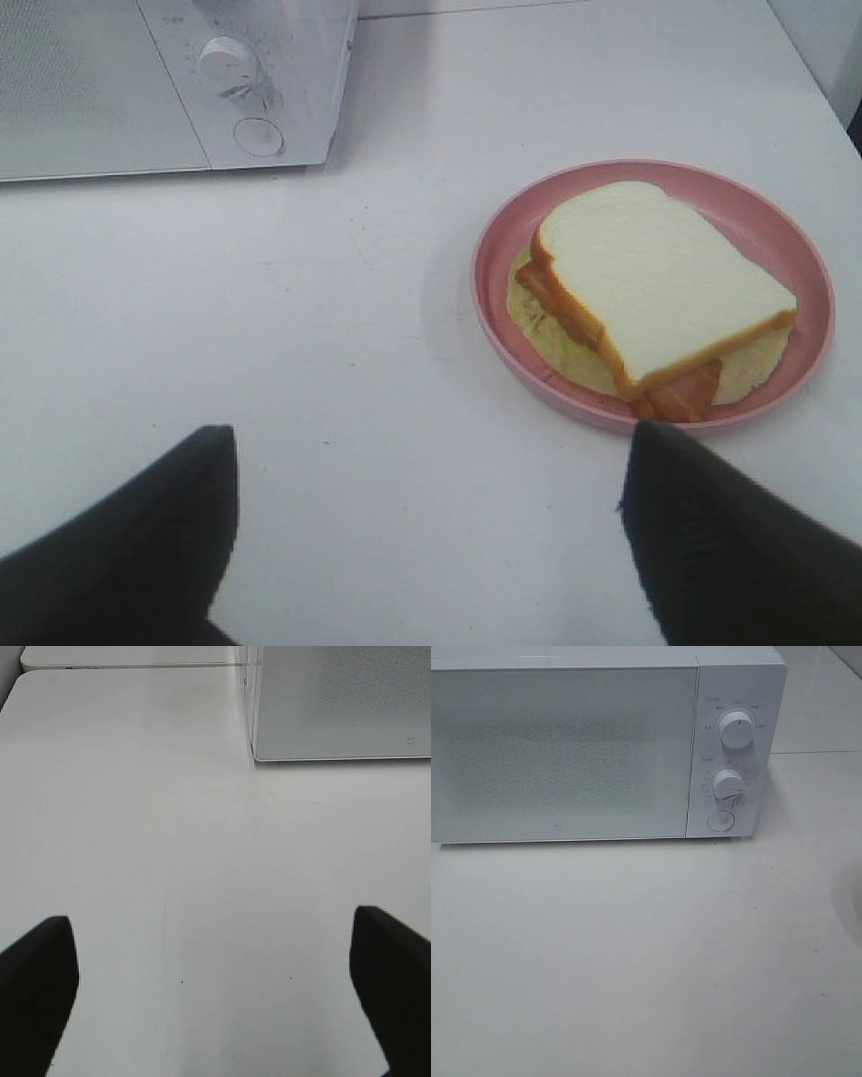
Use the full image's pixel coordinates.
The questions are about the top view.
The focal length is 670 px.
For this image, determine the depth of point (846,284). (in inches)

Approximately 16.8in

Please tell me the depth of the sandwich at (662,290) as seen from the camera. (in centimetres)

Approximately 37.5cm

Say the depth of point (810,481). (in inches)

Approximately 13.9in

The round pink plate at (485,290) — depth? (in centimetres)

Approximately 42.3cm

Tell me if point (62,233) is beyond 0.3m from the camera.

Yes

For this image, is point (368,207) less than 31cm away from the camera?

No

